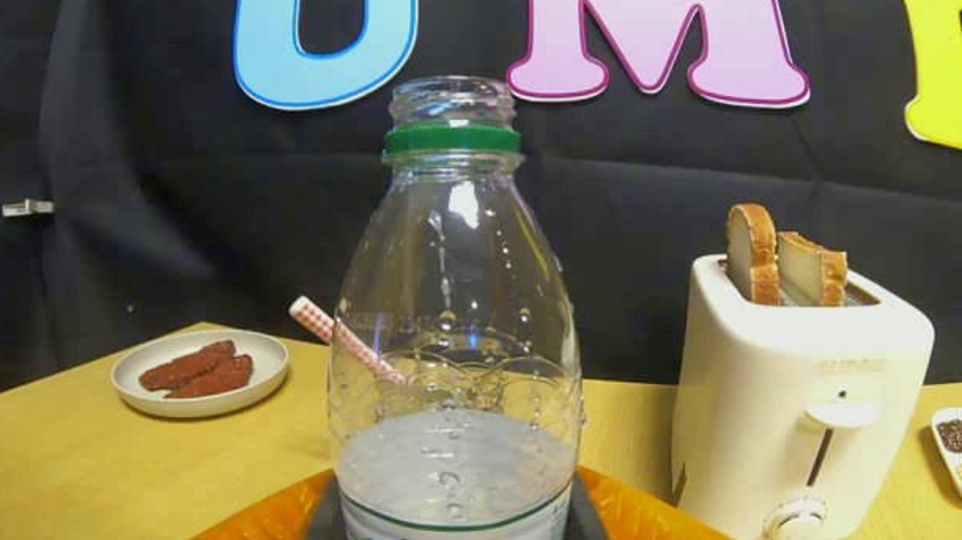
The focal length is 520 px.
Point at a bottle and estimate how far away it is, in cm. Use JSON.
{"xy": [455, 413], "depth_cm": 9.9}
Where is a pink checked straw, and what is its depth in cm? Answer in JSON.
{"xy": [309, 314], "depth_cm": 27.6}
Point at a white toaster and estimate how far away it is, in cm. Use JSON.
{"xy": [799, 384], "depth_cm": 17.9}
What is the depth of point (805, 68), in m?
0.426
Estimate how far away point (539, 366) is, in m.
0.104
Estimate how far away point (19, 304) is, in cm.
71.5
